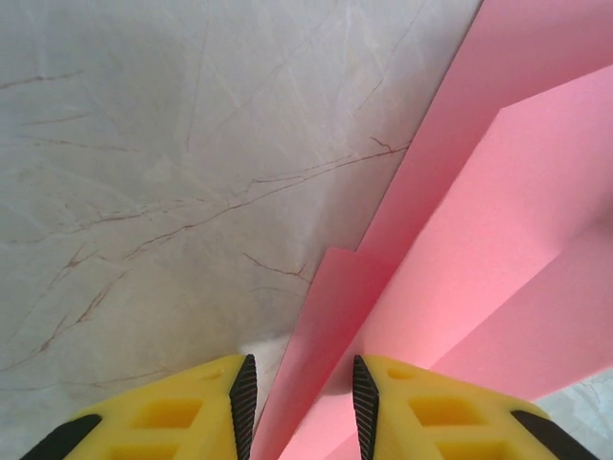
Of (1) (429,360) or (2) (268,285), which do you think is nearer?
(2) (268,285)

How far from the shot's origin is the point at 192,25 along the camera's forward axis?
6.8 centimetres

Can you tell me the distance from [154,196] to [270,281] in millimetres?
34

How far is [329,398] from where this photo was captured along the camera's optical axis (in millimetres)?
97

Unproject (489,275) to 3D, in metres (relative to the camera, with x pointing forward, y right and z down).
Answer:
(0.105, 0.053, 0.012)

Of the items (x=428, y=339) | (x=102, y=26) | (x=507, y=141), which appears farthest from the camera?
(x=428, y=339)

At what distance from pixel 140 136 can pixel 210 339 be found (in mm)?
49

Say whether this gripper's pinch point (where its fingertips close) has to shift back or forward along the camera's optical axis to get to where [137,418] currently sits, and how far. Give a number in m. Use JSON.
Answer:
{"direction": "back", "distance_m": 0.030}

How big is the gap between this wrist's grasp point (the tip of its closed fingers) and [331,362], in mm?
7

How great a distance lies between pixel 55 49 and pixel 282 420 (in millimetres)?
96

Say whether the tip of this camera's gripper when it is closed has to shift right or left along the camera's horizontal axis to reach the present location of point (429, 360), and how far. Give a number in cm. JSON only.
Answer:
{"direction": "right", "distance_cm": 3.9}

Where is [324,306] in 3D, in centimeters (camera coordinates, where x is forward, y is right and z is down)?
(9.4, 0.6, 1.9)

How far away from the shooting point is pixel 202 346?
90mm

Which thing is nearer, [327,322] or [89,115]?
[89,115]

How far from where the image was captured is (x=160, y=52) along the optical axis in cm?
6.7

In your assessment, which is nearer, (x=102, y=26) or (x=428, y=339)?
(x=102, y=26)

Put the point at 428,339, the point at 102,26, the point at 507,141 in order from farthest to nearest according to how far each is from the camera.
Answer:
the point at 428,339, the point at 507,141, the point at 102,26

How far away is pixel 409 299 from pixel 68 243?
77 millimetres

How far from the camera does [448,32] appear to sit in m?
0.093

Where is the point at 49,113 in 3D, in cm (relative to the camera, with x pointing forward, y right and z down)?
(6.3, -4.2, -2.0)

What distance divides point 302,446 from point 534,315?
80 mm

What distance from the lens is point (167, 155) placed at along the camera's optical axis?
73mm

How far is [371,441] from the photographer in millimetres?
74

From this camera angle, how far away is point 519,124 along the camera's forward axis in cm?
8.3

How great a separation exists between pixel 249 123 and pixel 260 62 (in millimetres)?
12

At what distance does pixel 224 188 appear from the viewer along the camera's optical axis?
8.0 centimetres

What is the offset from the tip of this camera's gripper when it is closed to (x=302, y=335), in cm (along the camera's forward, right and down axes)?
(0.5, -0.1, -0.8)
